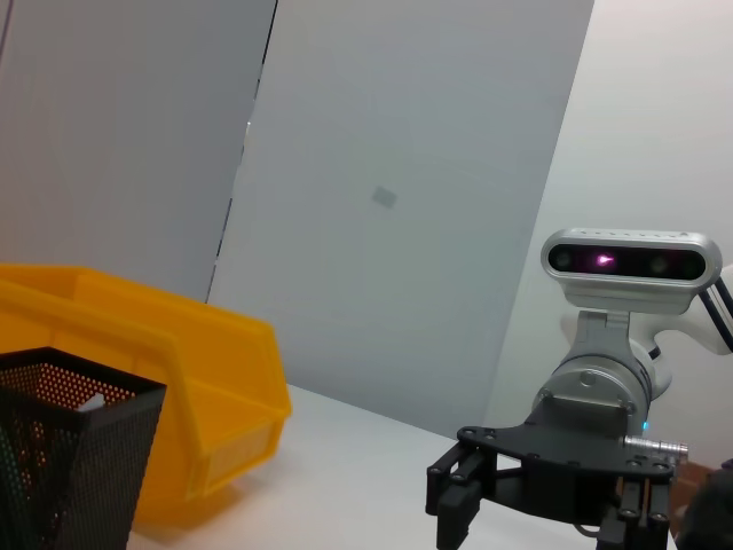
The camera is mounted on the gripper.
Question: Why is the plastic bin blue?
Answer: The plastic bin is actually yellow, not blue.

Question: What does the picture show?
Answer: A robot arm with a black gripper and a silver camera stands over a white surface, with a yellow plastic bin and a black mesh container on the left.

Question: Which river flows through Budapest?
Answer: The Danube flows through Budapest.

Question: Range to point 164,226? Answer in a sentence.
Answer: It's about 81.1 centimeters away.

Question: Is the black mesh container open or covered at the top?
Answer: Open at the top

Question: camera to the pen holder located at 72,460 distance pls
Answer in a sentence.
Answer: That's 28.7 centimeters.

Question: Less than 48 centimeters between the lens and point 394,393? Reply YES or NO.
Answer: NO.

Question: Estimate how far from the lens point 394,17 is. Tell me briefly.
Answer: 92.1 centimeters.

